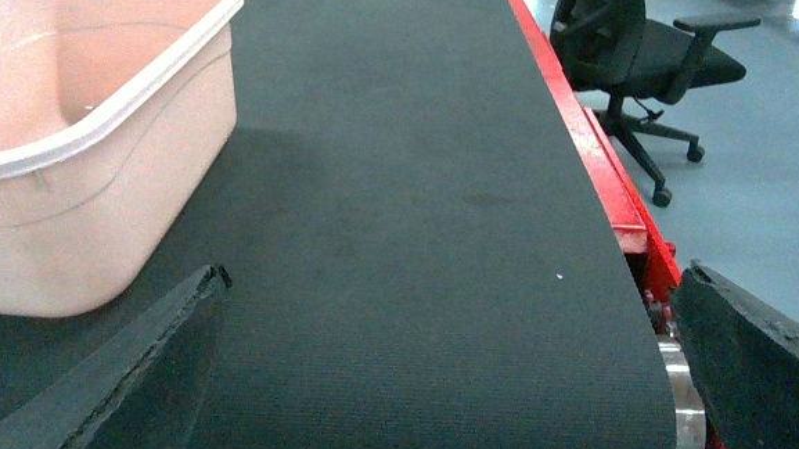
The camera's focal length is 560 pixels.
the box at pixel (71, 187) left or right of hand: left
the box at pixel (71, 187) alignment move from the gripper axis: left: 0.19 m; down: 0.09 m
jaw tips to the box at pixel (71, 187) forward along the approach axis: 0.17 m
